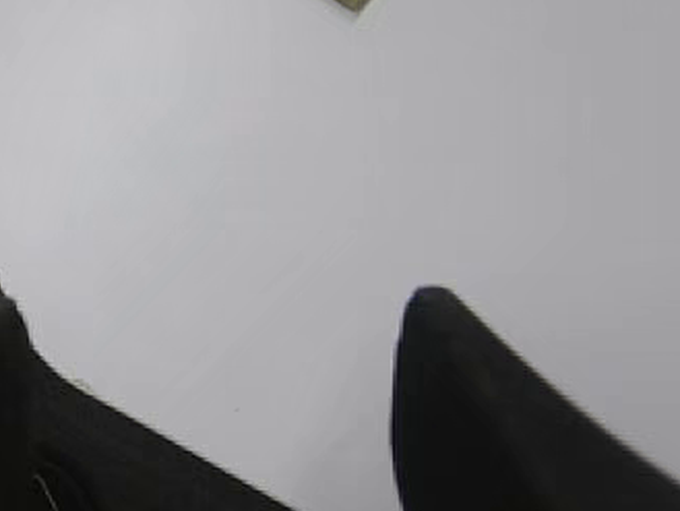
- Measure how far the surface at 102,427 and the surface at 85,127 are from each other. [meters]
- Close to 0.713 m.
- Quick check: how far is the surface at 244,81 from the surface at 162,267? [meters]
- Approximately 0.066 m.
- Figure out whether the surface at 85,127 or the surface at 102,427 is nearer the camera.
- That's the surface at 85,127.
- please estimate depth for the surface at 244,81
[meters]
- It's about 0.324 m away.
